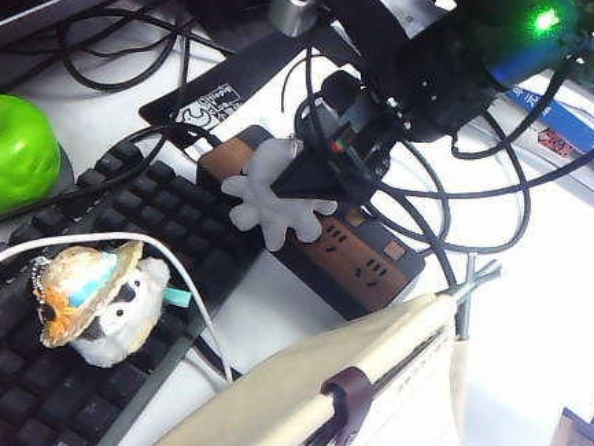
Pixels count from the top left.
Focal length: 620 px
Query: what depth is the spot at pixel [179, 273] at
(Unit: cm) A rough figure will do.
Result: 43 centimetres
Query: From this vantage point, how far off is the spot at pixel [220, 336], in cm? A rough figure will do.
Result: 45 centimetres
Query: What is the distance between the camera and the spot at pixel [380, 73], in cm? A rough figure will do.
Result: 36 centimetres
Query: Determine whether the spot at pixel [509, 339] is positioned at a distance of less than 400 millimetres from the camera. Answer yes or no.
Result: no
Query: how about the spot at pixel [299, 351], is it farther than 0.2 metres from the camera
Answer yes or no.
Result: yes
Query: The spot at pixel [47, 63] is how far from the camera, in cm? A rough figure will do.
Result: 53 centimetres
